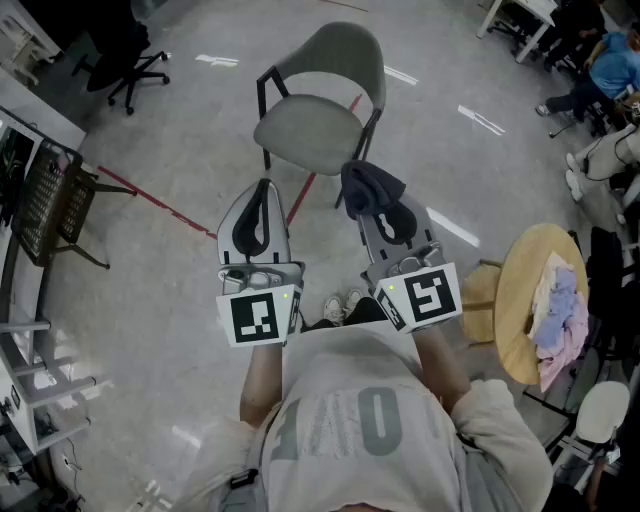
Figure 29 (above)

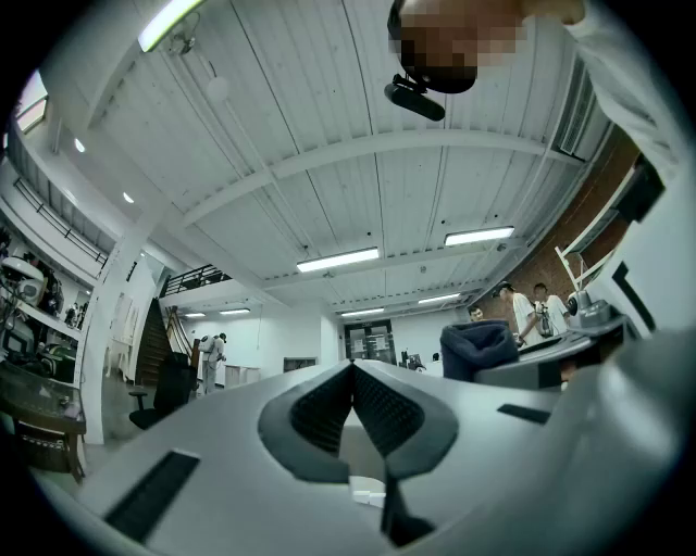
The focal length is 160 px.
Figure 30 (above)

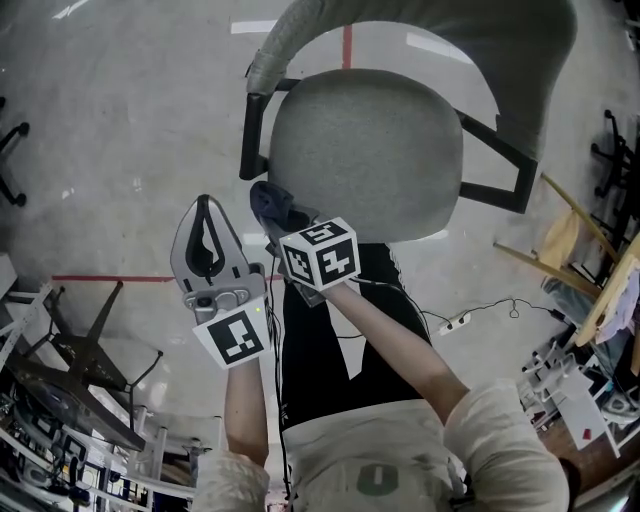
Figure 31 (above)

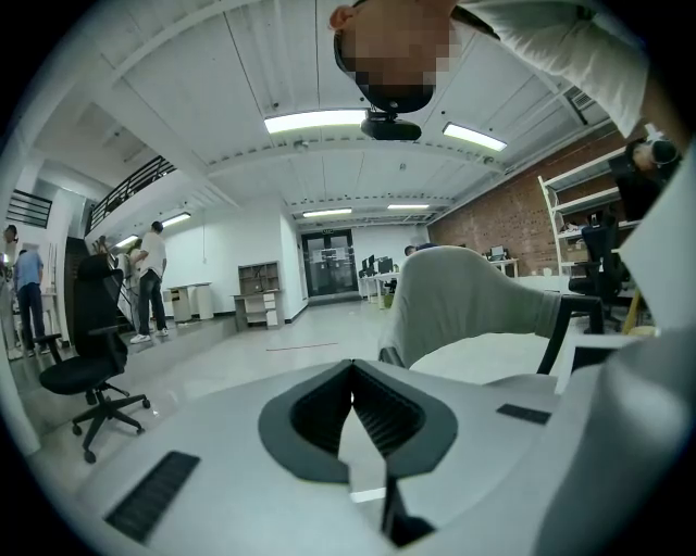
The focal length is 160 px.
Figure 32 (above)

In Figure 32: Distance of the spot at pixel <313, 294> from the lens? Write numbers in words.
Four hundred seventy centimetres

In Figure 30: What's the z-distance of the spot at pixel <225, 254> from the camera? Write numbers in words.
Two hundred fifty-two centimetres

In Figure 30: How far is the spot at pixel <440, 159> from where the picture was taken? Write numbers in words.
One hundred forty-three centimetres

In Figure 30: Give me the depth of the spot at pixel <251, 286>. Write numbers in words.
Three hundred seventeen centimetres

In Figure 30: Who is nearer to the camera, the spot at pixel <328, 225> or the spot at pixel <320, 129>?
The spot at pixel <320, 129>

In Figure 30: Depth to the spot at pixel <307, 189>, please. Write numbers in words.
One hundred seventy-four centimetres

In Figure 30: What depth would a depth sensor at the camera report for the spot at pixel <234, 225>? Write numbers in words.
Two hundred five centimetres

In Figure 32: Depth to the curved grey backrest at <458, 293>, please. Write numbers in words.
Forty centimetres

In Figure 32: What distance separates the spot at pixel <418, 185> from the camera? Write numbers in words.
Three hundred sixty-five centimetres

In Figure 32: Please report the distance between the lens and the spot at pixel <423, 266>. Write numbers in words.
Forty-two centimetres

